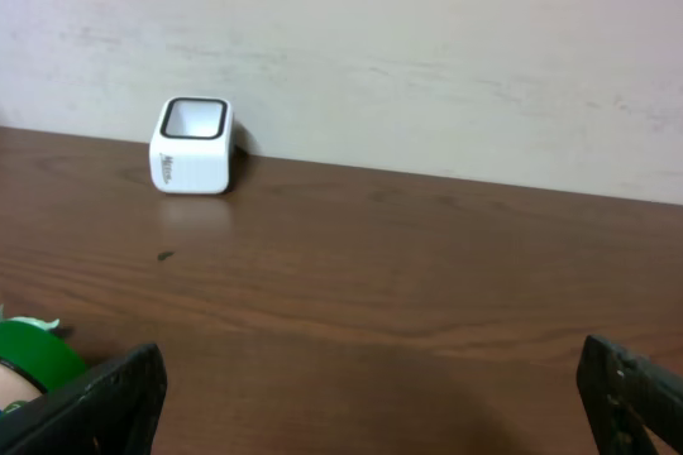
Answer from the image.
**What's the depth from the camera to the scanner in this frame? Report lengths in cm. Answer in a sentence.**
From where the picture was taken, the scanner is about 46 cm away.

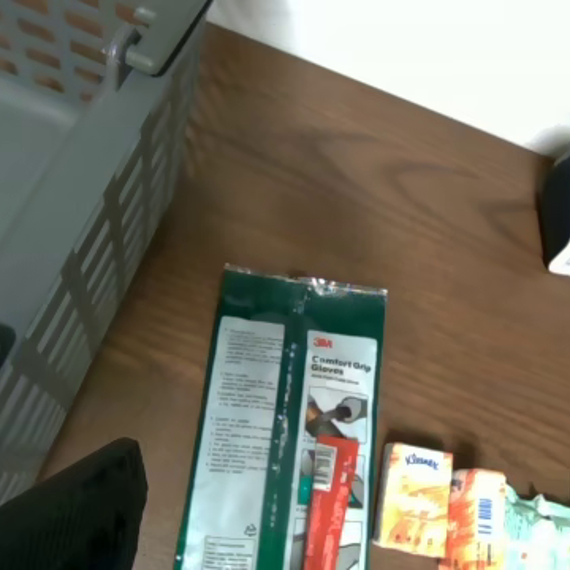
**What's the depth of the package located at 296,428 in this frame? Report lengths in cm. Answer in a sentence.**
From where the picture was taken, the package located at 296,428 is about 39 cm away.

